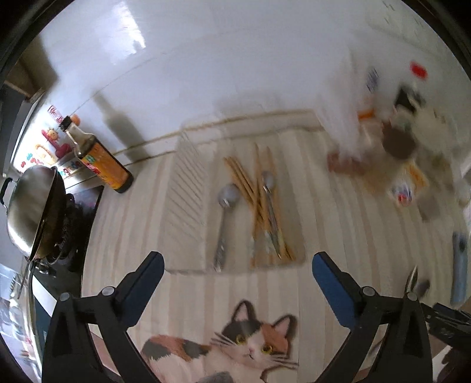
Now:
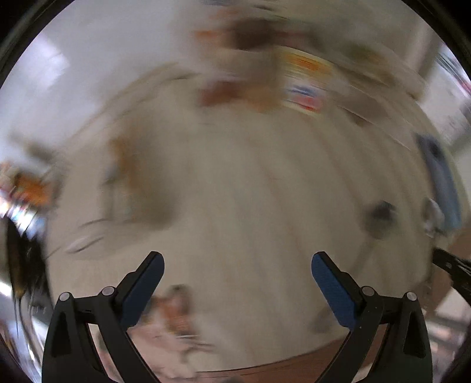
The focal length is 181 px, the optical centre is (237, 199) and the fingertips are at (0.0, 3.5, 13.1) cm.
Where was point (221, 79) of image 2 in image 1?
[353, 156]
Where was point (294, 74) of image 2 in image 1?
[405, 178]
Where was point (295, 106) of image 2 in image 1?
[394, 198]
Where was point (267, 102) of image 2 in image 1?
[379, 189]
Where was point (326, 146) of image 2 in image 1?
[404, 233]
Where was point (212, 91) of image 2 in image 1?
[341, 161]
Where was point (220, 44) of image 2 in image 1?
[368, 133]
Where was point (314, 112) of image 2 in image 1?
[403, 206]
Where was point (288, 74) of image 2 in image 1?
[400, 176]
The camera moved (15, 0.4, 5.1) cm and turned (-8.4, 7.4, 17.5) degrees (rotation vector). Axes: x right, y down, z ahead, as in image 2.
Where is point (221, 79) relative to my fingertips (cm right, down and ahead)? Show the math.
Match in image 1: (353, 156)
Lens distortion: too large to triangulate
Depth by eye: about 21.0 cm
Right of the camera: about -2.3 cm
Down from the camera: about -16.6 cm
From the fingertips = (right, down, depth) - fingertips = (-2.3, -16.6, 21.0) - (0.0, 3.5, 13.1) = (-2.3, -20.1, 7.9) cm
Between the fingers? no
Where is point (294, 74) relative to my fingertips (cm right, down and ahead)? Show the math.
Match in image 1: (405, 178)
Lens distortion: too large to triangulate
Depth by eye: about 16.5 cm
Right of the camera: about 6.6 cm
Down from the camera: about -14.5 cm
From the fingertips = (right, down, depth) - fingertips = (6.6, -14.5, 16.5) - (0.0, 3.5, 13.1) = (6.6, -18.0, 3.4) cm
Between the fingers? no
